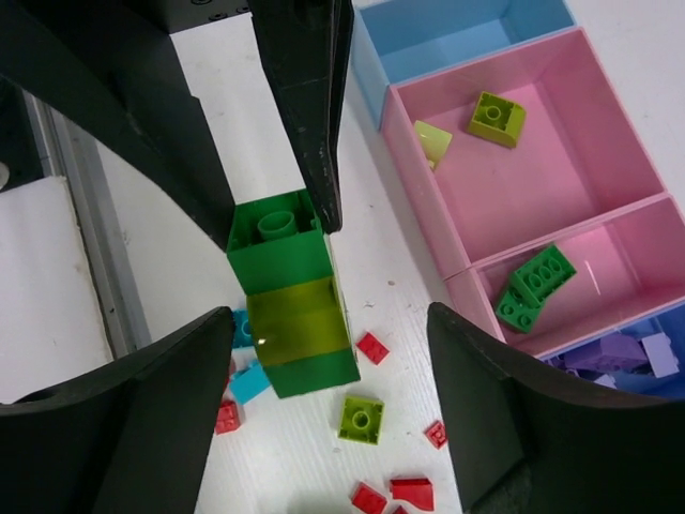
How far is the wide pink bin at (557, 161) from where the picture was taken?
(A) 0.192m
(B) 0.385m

B

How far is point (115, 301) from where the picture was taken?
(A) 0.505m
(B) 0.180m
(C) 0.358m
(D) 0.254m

C

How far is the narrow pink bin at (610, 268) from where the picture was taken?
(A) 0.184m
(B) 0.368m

B

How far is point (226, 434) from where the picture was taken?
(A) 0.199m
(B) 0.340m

B

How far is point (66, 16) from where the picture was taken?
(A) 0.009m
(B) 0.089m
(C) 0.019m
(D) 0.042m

B

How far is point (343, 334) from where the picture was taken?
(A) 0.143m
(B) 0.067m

A

